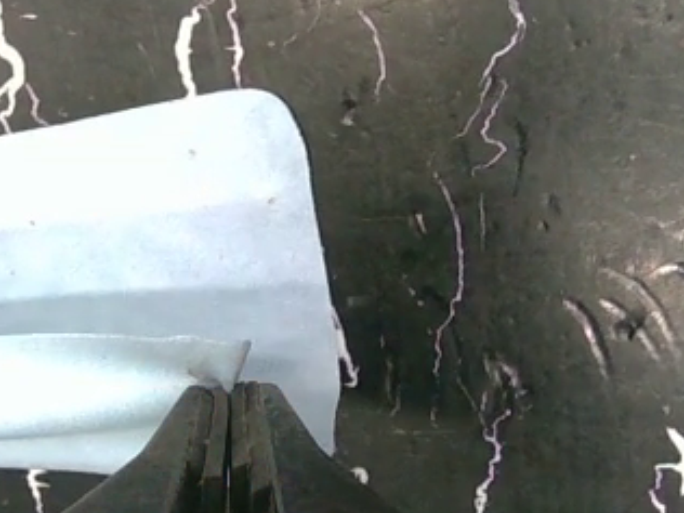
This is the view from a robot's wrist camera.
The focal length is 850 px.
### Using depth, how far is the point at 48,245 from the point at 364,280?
7.3 centimeters.

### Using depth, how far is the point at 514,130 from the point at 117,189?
8.3 centimeters.

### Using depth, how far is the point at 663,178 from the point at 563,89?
2.4 centimeters.

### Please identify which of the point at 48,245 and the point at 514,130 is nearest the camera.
The point at 514,130.

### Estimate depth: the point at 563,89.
16.1 centimeters.

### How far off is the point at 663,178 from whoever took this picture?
16.2 centimeters.

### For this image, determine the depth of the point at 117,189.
18.3 centimeters.

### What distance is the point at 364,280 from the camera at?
17.8 centimeters.

